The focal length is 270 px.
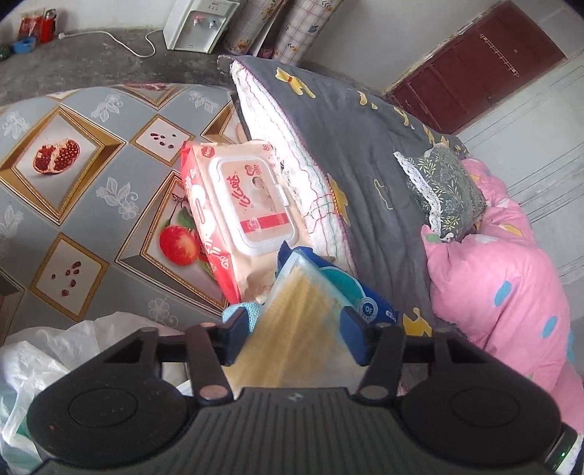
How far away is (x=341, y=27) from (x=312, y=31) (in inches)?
15.40

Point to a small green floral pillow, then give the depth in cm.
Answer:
[445, 193], 52.5 cm

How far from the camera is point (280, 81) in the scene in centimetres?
37.4

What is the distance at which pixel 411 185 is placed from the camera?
55.3cm

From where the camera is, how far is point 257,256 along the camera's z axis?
26.1cm

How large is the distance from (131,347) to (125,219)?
21.2 centimetres

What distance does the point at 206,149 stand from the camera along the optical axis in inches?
10.67

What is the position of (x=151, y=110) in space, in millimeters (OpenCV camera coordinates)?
(-198, -193, 304)

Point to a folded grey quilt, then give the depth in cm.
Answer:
[350, 154], 42.9 cm

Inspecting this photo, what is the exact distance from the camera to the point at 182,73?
100.6cm

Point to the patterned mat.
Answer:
[80,190]

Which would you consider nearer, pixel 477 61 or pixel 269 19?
pixel 269 19

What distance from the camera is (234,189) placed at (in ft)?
0.884

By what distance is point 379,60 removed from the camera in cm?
186.4

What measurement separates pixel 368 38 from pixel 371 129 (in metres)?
1.770

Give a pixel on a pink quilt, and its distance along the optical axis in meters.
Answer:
(511, 285), 0.378 meters

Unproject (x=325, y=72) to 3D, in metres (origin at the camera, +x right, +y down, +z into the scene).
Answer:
(0.234, -1.366, 1.773)

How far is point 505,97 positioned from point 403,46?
1003mm

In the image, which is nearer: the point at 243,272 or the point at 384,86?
the point at 243,272

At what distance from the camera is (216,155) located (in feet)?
0.902

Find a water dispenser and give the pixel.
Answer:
(197, 26)

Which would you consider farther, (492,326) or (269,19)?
(269,19)
